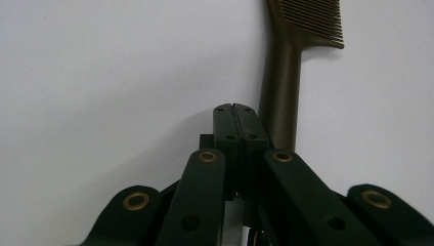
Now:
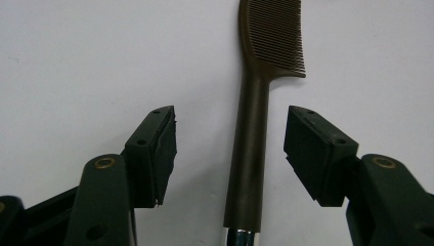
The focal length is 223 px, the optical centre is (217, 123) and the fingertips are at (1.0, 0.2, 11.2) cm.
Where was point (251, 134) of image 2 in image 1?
[280, 112]
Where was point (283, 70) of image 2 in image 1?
[318, 38]
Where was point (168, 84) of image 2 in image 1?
[177, 51]
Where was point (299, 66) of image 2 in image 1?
[337, 34]
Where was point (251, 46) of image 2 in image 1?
[280, 7]
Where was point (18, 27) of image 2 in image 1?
out of view
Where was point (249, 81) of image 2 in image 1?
[277, 48]
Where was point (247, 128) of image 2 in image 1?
[275, 105]
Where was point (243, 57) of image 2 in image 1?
[269, 19]
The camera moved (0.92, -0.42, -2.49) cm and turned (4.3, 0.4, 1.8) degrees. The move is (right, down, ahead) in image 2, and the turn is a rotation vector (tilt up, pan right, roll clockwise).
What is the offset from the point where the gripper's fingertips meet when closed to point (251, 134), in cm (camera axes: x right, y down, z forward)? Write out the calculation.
Match in image 1: (280, 112)
Lens distortion: small
Corrected for the turn = (280, 112) rotated by (-4.3, -0.4, -1.8) degrees = (278, 127)
Shift in x = 278 - 251 = 27 px
Pixels from centre = 278 - 217 = 61 px
Depth = (focal length * move right - pixels from centre * move ahead) / shift = (223 * 0.92 - 61 * (-2.49)) / 27 = (205.16 - (-151.89)) / 27 = 357.05 / 27 = 13.2 cm
Right of the camera = (x - centre x) * depth / focal length = (251 - 217) * 13.2 / 223 = 2.0 cm
Down from the camera = (y - centre y) * depth / focal length = (134 - 123) * 13.2 / 223 = 0.7 cm
Offset = (right, down, depth) - fingertips = (2.0, 0.7, 13.2) - (1.0, 0.2, 11.2) = (1.0, 0.5, 2.0) cm
Between the fingers? no
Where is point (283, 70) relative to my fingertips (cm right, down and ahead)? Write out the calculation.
Match in image 1: (318, 38)
Lens distortion: small
Corrected for the turn = (318, 38) rotated by (-4.3, -0.4, -1.8) degrees = (311, 54)
Shift in x = 311 - 283 = 28 px
Pixels from centre = 311 - 217 = 94 px
Depth = (focal length * move right - pixels from centre * move ahead) / shift = (223 * 0.92 - 94 * (-2.49)) / 28 = (205.16 - (-234.06)) / 28 = 439.22 / 28 = 15.7 cm
Right of the camera = (x - centre x) * depth / focal length = (283 - 217) * 15.7 / 223 = 4.6 cm
Down from the camera = (y - centre y) * depth / focal length = (70 - 123) * 15.7 / 223 = -3.7 cm
Offset = (right, down, depth) - fingertips = (4.6, -3.7, 15.7) - (1.0, 0.2, 11.2) = (3.6, -3.9, 4.5) cm
Between the fingers? no
